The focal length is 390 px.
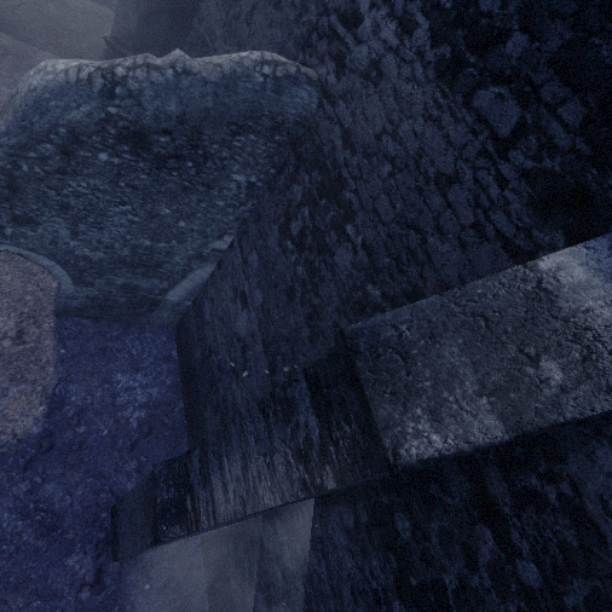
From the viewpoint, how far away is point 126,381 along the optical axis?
5892 mm

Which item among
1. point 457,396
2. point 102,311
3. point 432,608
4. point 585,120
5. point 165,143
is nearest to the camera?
point 457,396

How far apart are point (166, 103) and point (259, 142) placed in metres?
0.99

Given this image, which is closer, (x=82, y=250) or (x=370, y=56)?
(x=370, y=56)

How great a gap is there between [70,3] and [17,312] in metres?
10.3

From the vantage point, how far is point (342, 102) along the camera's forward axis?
3.62 metres

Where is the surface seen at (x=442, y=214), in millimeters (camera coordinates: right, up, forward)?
(939, 637, 2716)

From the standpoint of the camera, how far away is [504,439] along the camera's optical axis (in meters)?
1.57

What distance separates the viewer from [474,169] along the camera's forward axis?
2547mm

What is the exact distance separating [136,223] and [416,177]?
3.39 metres

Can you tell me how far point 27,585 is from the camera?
4.16 meters

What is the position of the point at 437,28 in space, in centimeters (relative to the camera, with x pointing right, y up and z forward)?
(96, 205, 284)

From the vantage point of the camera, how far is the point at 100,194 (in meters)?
4.17

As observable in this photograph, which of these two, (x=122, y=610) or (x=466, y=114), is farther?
(x=122, y=610)

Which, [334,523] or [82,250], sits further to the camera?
[82,250]

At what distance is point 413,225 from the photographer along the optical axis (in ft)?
9.53

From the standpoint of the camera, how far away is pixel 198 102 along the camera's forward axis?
3.60 metres

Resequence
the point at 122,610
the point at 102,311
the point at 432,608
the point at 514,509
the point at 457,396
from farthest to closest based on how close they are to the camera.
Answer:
the point at 102,311 → the point at 122,610 → the point at 432,608 → the point at 514,509 → the point at 457,396

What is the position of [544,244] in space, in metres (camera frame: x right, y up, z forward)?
(1.32, 0.34, 2.20)

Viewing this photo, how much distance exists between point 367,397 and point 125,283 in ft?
15.8

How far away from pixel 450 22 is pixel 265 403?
9.72 ft

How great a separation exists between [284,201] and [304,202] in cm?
37

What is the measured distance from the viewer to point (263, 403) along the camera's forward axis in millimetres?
2519
